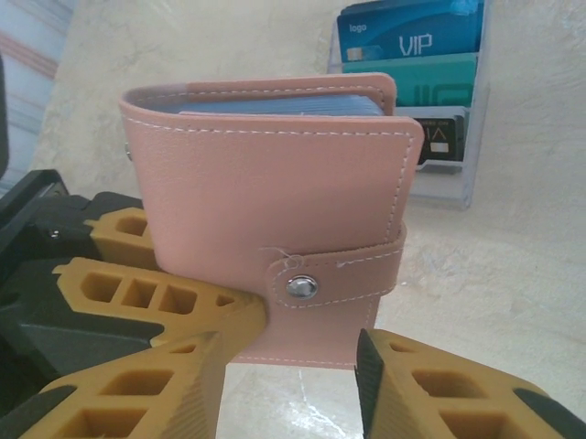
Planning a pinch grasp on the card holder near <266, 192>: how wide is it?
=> A gripper closing on the card holder near <266, 192> needs an opening of about 7.6 cm.
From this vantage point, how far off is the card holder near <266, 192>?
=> In camera coordinates, the card holder near <266, 192> has a depth of 9.6 cm.
